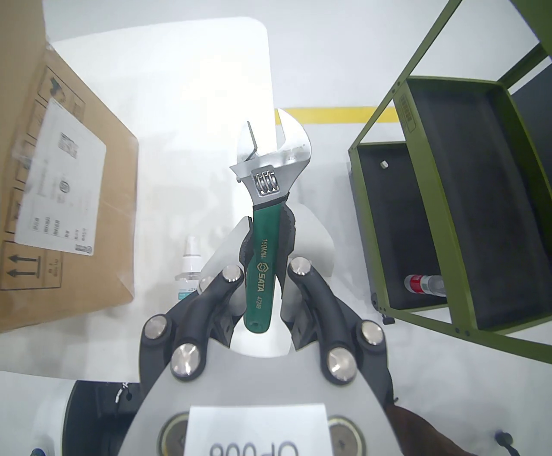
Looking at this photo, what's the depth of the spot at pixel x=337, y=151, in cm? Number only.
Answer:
102.2
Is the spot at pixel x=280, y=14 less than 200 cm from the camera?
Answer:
yes
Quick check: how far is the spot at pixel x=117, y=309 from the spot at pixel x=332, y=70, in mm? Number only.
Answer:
1451
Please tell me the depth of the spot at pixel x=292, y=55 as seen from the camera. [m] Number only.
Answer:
1.176
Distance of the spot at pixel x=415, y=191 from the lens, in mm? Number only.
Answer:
850
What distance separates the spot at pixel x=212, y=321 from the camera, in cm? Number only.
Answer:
7.3
